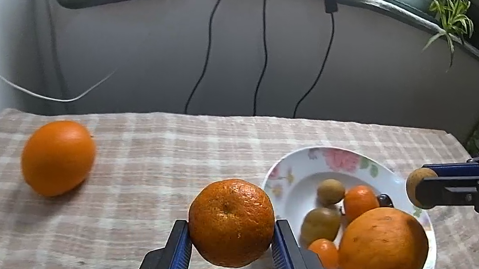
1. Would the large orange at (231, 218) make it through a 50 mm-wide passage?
Yep.
